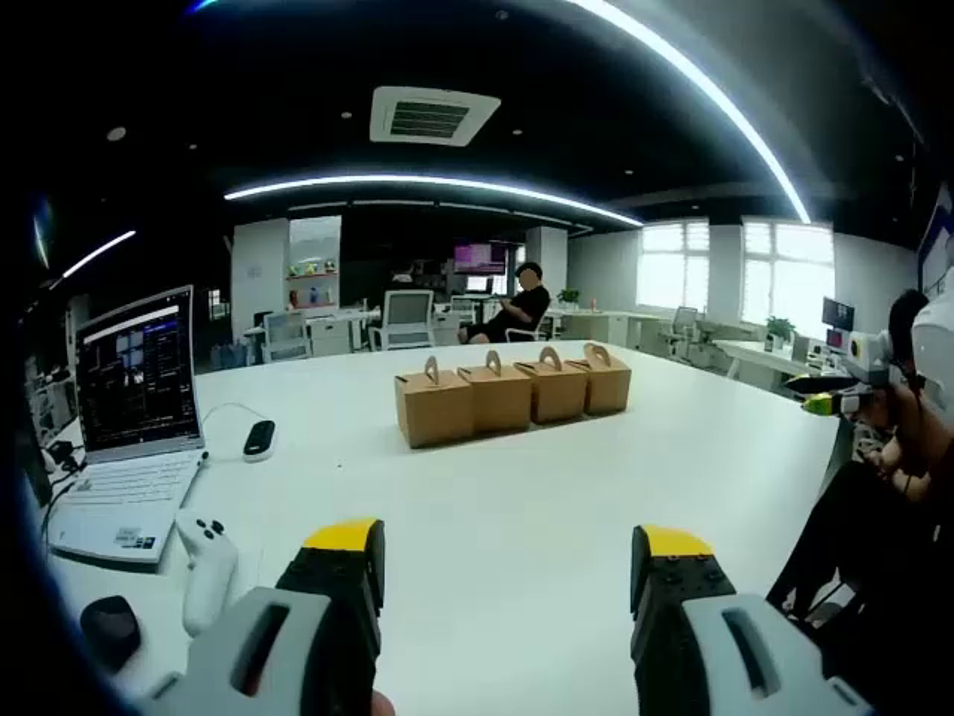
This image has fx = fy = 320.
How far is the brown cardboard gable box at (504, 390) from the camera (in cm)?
49.9
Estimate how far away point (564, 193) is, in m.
3.974
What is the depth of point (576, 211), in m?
5.045
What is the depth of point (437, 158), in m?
2.780
